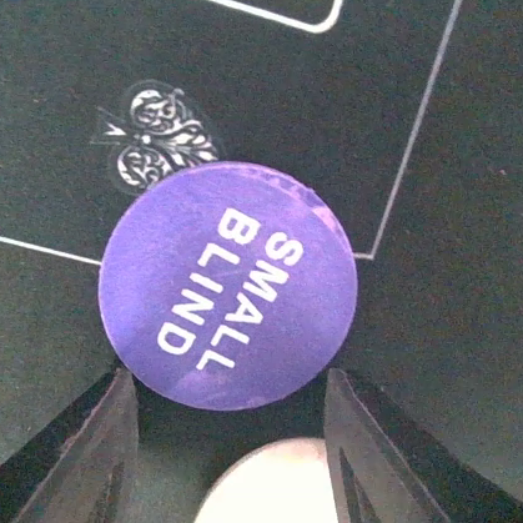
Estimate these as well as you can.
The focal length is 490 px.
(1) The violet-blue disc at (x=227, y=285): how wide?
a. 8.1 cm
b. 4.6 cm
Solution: b.
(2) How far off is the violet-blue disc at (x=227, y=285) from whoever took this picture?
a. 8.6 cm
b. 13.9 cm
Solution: a.
